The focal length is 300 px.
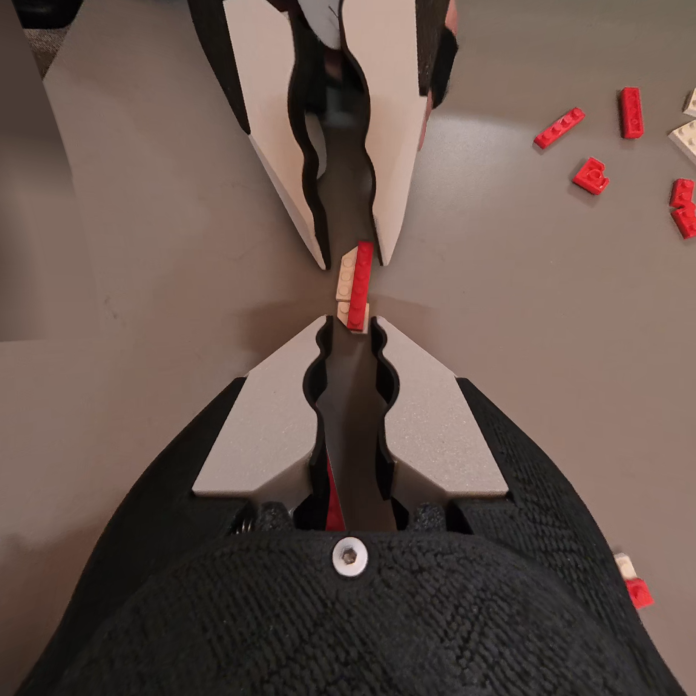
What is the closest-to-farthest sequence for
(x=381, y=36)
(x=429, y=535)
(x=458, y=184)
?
(x=429, y=535) < (x=381, y=36) < (x=458, y=184)

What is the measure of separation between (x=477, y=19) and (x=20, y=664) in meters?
0.415

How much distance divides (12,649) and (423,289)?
0.242 meters

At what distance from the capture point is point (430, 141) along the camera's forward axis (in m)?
0.177

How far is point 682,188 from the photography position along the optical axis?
161 millimetres

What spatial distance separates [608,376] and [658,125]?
0.155 metres

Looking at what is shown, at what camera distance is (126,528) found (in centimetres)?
5.9

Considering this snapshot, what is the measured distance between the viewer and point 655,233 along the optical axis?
0.523 ft

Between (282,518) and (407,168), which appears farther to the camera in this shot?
(407,168)

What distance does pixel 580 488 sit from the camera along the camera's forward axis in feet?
0.444

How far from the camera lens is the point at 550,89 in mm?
181

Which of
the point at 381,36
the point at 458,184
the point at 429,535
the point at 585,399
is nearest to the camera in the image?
the point at 429,535

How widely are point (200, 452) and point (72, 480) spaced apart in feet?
0.408

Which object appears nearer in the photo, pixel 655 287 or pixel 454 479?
pixel 454 479

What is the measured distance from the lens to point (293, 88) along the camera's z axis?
11.9 cm

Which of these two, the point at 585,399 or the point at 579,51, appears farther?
the point at 579,51

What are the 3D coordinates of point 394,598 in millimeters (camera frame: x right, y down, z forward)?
(7, 38, 45)

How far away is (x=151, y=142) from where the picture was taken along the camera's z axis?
0.607 ft

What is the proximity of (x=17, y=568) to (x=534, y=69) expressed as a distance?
14.91 inches

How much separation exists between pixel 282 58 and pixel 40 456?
0.672ft

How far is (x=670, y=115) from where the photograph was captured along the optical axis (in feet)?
0.571

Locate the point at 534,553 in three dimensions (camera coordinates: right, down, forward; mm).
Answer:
(33, 37, 54)

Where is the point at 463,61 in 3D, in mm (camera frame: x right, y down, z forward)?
(72, -179, 189)
